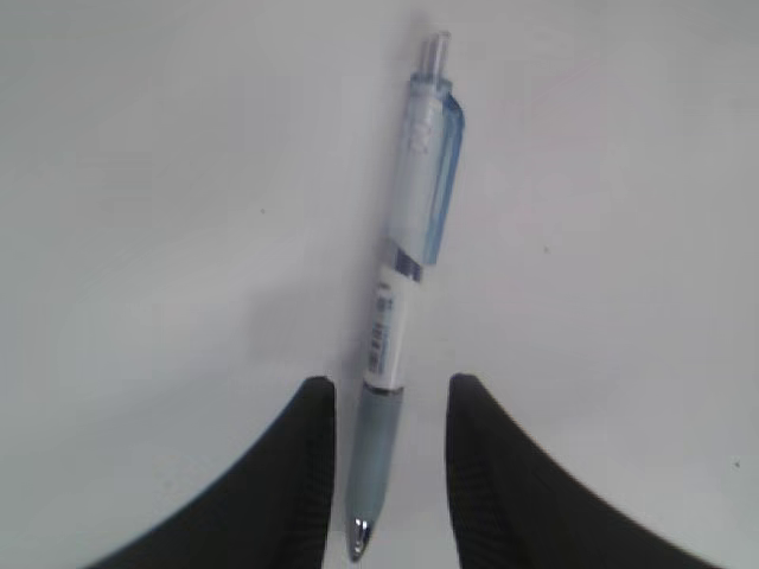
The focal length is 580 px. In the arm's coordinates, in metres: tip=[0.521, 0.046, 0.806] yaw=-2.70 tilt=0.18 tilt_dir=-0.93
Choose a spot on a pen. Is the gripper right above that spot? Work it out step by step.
Pen: at (391, 355)
Where the gripper would land: (393, 356)
Offset right in the picture ≈ -0.001 m
Offset up in the picture ≈ 0.000 m
Picture right, in the arm's axes = (cos(yaw), sin(yaw)) = (cos(-2.70), sin(-2.70)) = (-0.904, -0.427)
Picture up, in the arm's axes = (-sin(yaw), cos(yaw)) = (0.427, -0.904)
Move = offset right * picture right + offset up * picture up = -0.001 * (-0.904, -0.427) + 0.000 * (0.427, -0.904) = (0.001, 0.000) m
Target = tip + move = (0.521, 0.046) + (0.001, 0.000) = (0.522, 0.046) m
Length of the move = sqrt(0.001^2 + 0.000^2) = 0.001 m
Lined up (within 0.02 m)? 0.001 < 0.02, so yes
